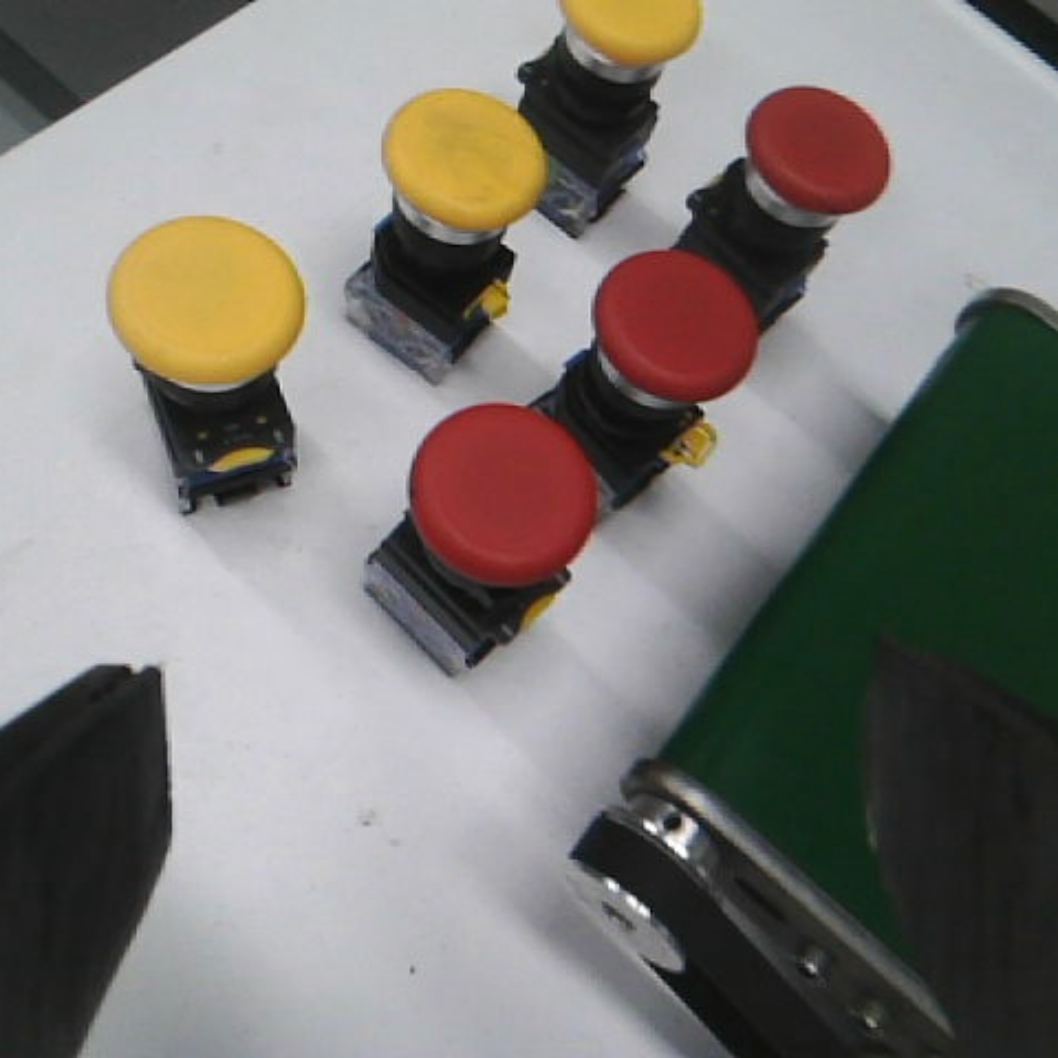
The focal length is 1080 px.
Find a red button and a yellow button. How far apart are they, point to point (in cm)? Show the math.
Red button: at (501, 479), depth: about 21.5 cm
Yellow button: at (201, 292), depth: about 21.8 cm
Offset in the image plane: about 7.1 cm
Depth offset = 21.8 - 21.5 = 0.3 cm
Distance = sqrt(offset in the image plane^2 + depth offset^2) = sqrt(7.1^2 + 0.3^2) = 7.1 cm
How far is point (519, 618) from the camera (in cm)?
24.3
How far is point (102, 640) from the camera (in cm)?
26.0
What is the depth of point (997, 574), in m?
0.238
